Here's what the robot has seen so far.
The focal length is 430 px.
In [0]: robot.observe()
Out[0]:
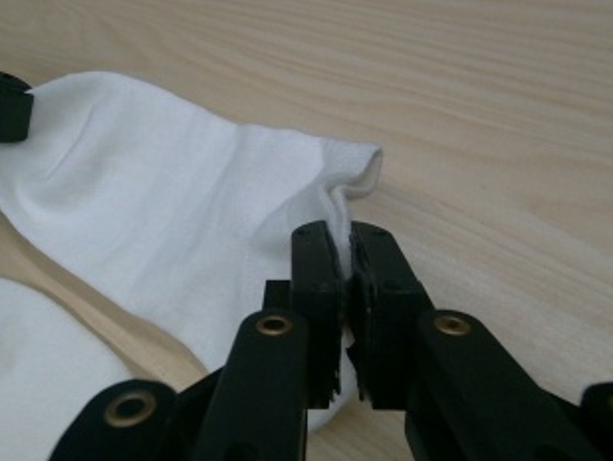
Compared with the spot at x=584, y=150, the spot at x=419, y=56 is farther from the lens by 3.9cm.
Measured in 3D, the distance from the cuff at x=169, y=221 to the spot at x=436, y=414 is 13.0cm.
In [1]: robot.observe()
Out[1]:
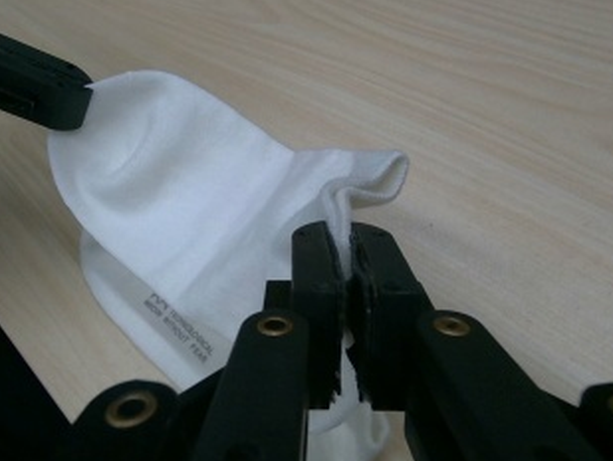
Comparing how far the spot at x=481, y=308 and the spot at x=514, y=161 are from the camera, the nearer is the spot at x=481, y=308.
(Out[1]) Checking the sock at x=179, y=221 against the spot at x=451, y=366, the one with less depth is the spot at x=451, y=366.
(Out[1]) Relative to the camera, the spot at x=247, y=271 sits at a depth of 15.8cm.
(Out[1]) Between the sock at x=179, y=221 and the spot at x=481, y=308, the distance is 12.9cm.
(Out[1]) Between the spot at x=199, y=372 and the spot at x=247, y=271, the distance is 5.5cm.
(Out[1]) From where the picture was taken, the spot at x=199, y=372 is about 18.0cm away.
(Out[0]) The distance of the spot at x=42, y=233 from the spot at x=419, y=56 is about 18.3cm.
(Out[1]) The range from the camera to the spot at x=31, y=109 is 17.0cm.
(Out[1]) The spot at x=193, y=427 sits 6.1cm from the camera.
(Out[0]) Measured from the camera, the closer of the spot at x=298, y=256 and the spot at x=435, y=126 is the spot at x=298, y=256.
